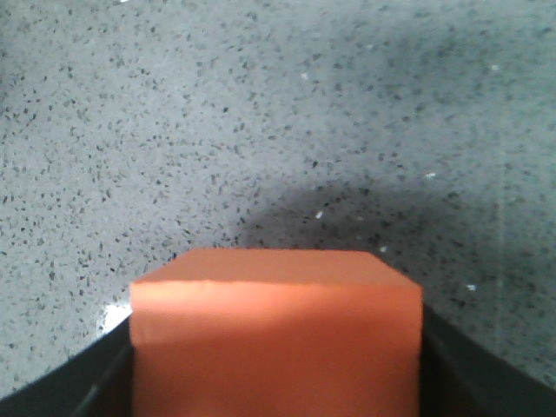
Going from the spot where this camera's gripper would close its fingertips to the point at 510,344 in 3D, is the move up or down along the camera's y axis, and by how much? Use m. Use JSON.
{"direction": "down", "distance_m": 0.022}

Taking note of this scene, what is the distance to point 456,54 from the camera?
0.17 m

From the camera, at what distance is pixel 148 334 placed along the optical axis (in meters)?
0.09

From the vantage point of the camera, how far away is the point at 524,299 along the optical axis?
0.16m

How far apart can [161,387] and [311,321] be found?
0.03 meters

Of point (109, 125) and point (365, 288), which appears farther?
point (109, 125)

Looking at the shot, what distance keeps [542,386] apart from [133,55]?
0.579 feet

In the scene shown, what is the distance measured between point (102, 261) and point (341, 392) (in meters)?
0.14

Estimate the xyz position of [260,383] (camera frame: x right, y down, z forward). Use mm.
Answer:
(-3, 36, 83)

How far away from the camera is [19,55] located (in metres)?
0.18

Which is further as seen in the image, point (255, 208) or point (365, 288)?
point (255, 208)

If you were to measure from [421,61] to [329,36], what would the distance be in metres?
0.04

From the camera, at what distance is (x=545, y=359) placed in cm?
15.8

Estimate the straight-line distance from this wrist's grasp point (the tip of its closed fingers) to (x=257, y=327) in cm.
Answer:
3.2

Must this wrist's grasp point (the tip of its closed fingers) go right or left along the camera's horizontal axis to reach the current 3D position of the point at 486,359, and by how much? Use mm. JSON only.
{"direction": "right", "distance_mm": 34}

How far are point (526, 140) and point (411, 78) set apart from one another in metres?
0.05

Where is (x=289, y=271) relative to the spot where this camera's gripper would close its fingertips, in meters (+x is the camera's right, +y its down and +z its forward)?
(0.000, -0.015, -0.020)

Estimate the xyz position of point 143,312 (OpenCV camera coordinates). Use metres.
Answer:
(-0.026, 0.023, 0.085)

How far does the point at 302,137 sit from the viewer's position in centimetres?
17.2

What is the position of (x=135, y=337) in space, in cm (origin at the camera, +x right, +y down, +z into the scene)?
(-2.8, 2.7, 8.5)

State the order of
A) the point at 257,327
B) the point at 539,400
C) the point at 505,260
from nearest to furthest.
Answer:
the point at 539,400, the point at 257,327, the point at 505,260

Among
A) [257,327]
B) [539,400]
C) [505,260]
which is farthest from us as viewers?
[505,260]

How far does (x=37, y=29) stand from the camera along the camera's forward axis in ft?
0.61

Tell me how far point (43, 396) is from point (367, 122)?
0.14 m

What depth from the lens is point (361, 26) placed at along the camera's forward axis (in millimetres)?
172

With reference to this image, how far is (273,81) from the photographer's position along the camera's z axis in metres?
0.17

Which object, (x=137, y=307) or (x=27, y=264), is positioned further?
(x=27, y=264)
